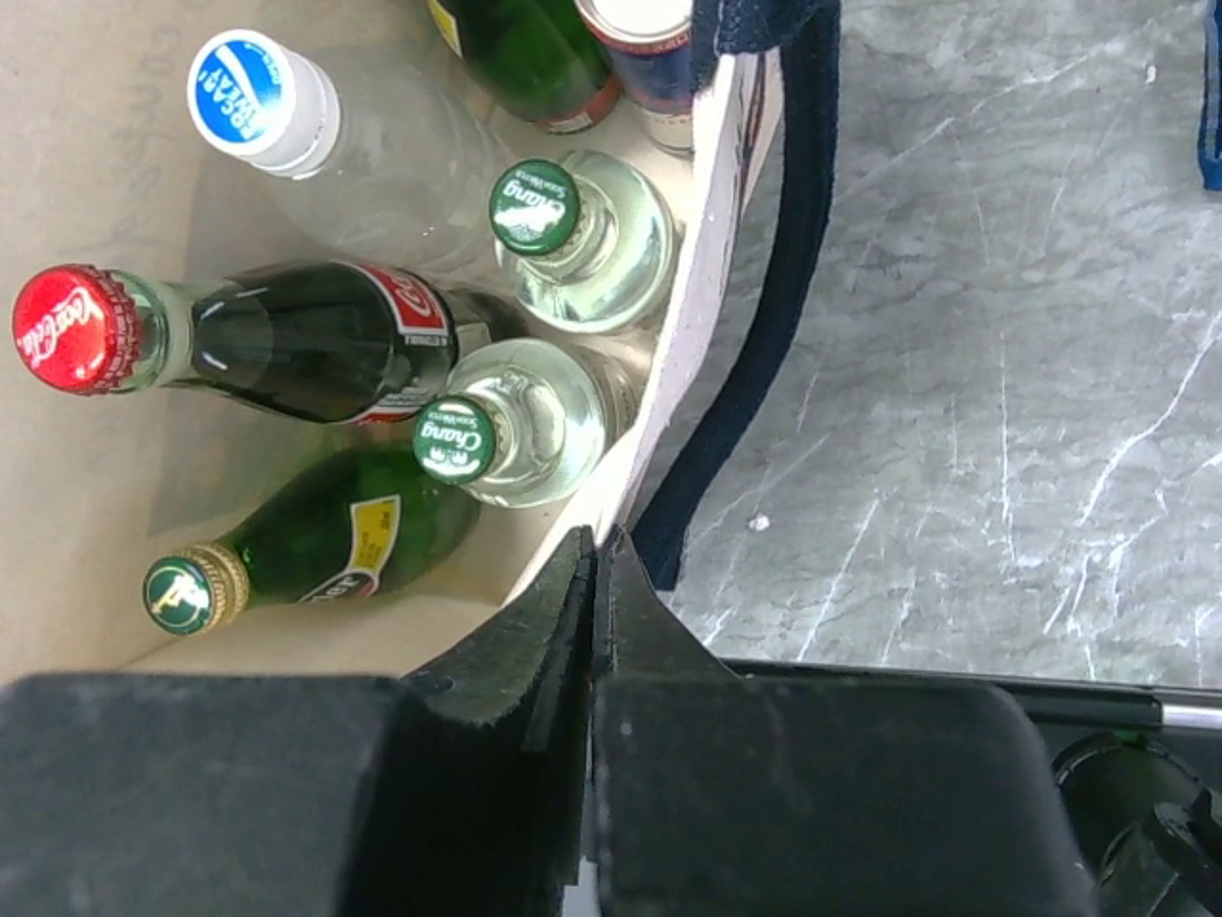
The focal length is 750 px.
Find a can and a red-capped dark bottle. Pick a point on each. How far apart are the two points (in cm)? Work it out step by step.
Can: at (646, 37), depth: about 24.1 cm
Red-capped dark bottle: at (325, 342), depth: about 22.4 cm
Gap across the image: about 14.0 cm
Depth gap = 24.1 - 22.4 = 1.7 cm
Straight-line distance = sqrt(gap across the image^2 + depth gap^2) = sqrt(14.0^2 + 1.7^2) = 14.1 cm
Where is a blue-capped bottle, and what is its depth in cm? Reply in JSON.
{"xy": [379, 163], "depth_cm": 21.9}
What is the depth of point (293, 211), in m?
0.228
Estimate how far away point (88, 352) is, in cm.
15.6
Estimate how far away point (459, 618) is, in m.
0.348
